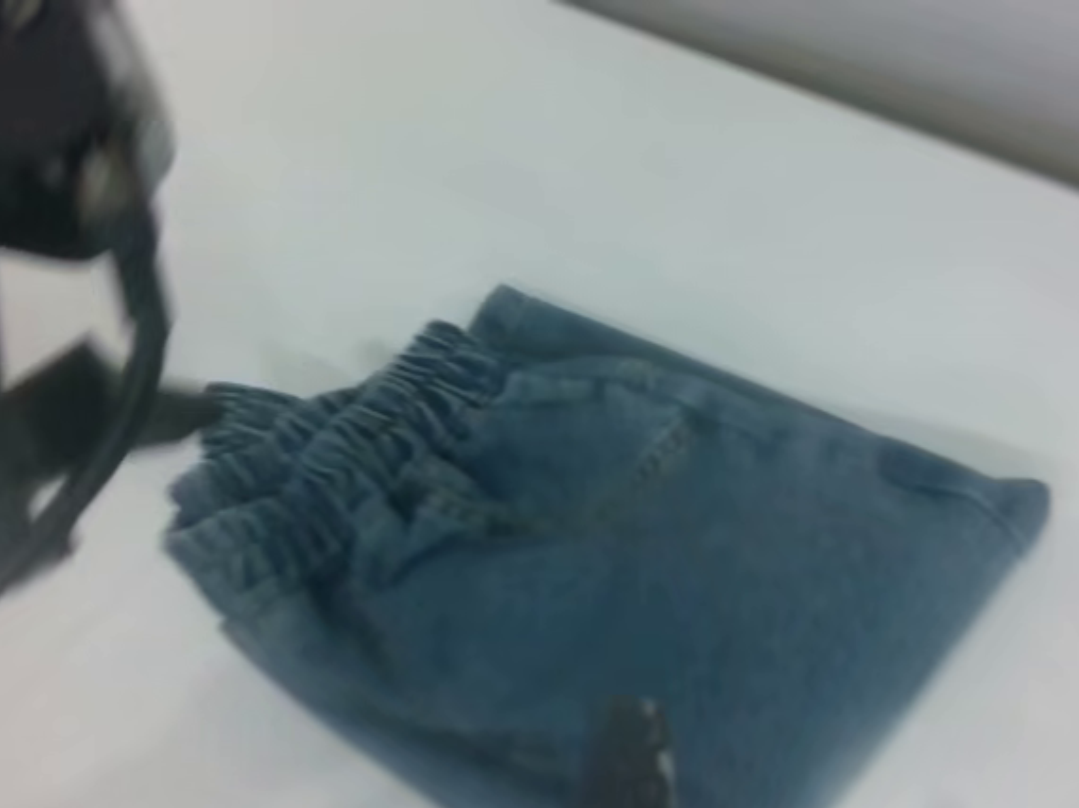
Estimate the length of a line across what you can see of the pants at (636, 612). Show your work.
Physical span ≈ 32.0 cm
Edge pixels: (202, 453), (904, 710)
Span in pixels = √((904 - 202)² + (710 - 453)²) = 748 px
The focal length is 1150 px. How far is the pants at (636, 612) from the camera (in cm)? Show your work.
Depth = focal length · physical span / span in pixels = 1150 · 32.0 / 748 = 49.2 cm
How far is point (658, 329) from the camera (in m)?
0.521
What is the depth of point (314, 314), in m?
0.596
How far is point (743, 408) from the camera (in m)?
0.488
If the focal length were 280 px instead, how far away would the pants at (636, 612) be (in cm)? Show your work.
Depth = focal length · physical span / span in pixels = 280 · 32.0 / 748 = 12.0 cm
